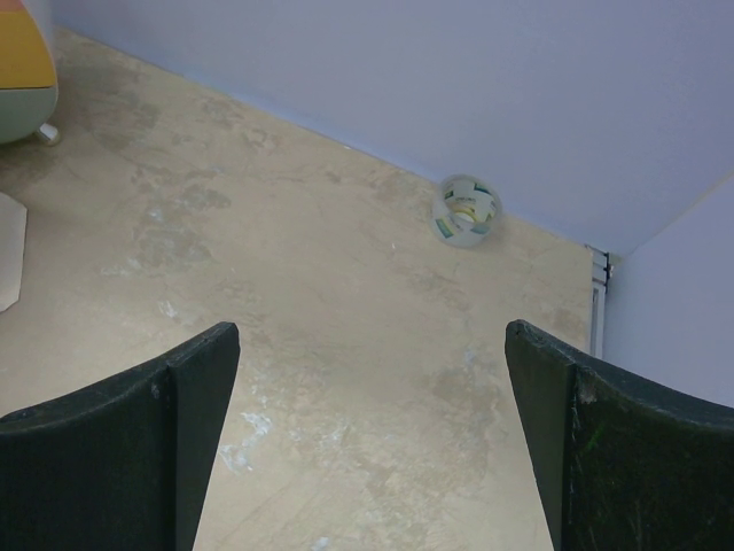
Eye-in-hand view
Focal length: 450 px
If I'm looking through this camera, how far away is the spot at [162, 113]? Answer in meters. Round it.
0.63 meters from the camera.
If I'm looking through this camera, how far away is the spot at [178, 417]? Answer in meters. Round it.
0.10 meters from the camera.
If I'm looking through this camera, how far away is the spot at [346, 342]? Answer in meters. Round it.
0.52 meters from the camera.
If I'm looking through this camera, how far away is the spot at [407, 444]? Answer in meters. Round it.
0.47 meters from the camera.
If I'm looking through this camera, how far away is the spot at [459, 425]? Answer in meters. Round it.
0.49 meters from the camera.
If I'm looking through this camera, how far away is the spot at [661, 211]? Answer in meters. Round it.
0.62 meters from the camera.
